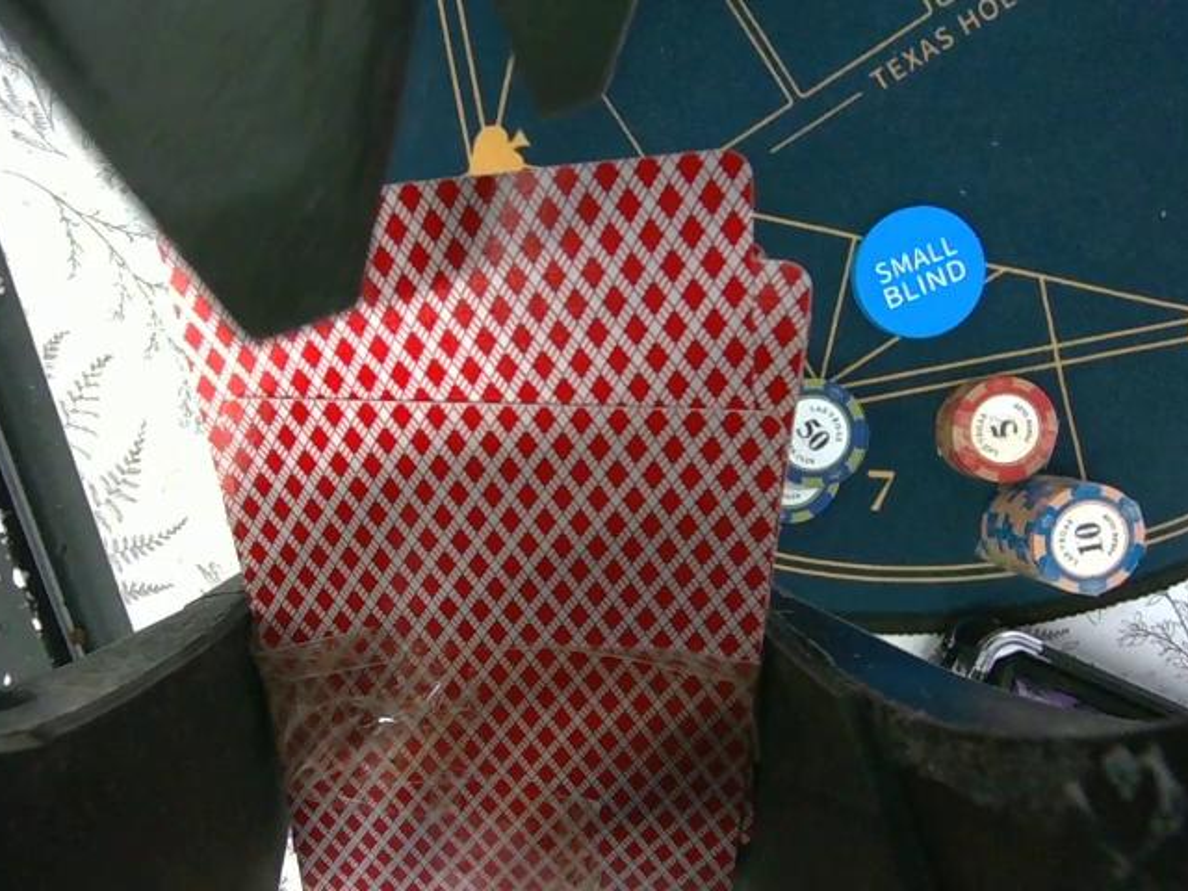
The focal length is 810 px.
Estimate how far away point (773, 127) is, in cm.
30.8
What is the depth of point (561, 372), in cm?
8.8
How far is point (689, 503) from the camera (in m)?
0.091
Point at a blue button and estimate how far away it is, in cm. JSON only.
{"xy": [921, 251], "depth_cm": 30.6}
